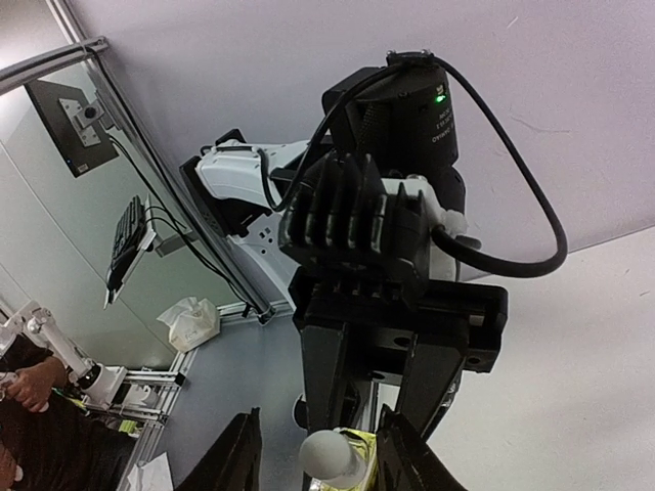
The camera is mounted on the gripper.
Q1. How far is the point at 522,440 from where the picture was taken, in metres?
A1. 0.391 metres

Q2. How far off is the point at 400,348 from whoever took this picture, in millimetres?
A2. 148 millimetres

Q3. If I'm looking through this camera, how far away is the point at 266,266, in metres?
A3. 0.504 metres

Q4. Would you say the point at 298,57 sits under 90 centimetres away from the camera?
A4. yes

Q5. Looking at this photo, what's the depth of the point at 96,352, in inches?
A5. 83.9 inches

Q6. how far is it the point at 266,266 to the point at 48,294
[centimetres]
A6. 217.4 centimetres

